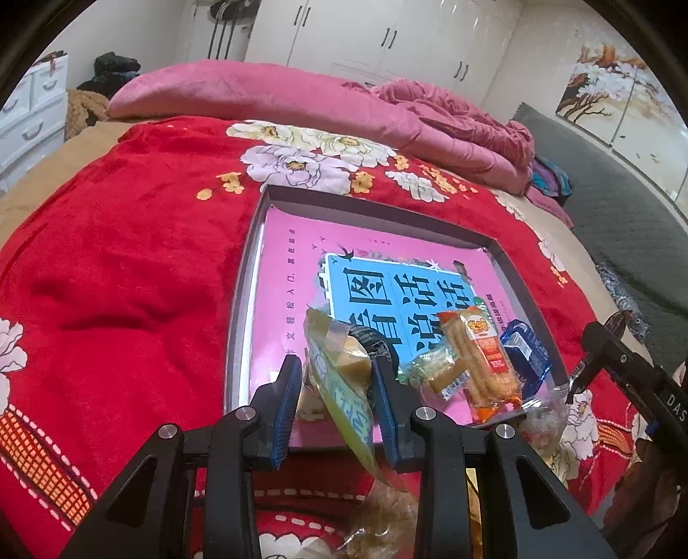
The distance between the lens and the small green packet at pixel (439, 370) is 16.1 cm.
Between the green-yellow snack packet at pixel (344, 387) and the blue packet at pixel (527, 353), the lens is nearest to the green-yellow snack packet.
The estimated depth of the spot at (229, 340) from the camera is 12.9 cm.
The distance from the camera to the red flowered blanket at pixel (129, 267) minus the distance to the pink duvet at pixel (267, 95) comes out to -26.2 cm.
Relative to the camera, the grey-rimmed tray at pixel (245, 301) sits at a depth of 17.2 cm.
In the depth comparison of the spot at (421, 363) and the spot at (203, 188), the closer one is the spot at (421, 363).
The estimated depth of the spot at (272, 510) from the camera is 9.9 cm.
